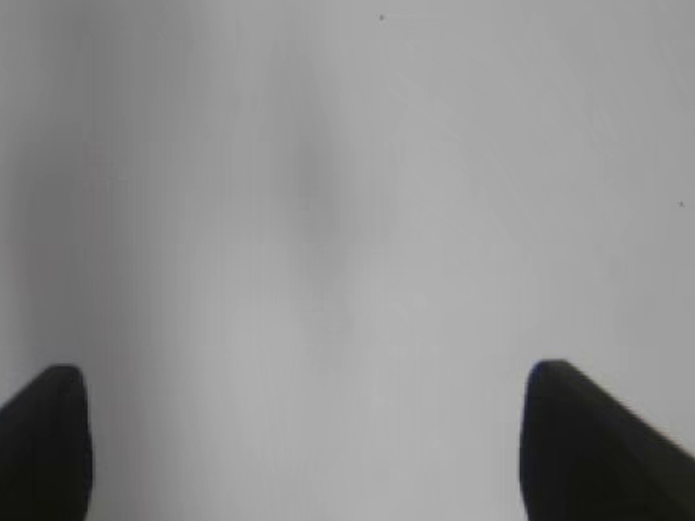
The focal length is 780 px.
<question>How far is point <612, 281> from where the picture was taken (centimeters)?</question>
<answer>Roughly 31.1 cm from the viewpoint.</answer>
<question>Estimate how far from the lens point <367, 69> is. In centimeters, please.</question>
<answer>29.7 cm from the camera.</answer>
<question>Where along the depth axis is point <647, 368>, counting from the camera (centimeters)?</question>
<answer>Roughly 31.5 cm.</answer>
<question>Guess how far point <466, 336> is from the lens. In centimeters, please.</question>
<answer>Roughly 31.0 cm from the viewpoint.</answer>
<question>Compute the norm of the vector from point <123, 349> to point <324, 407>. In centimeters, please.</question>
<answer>roughly 8.1 cm</answer>
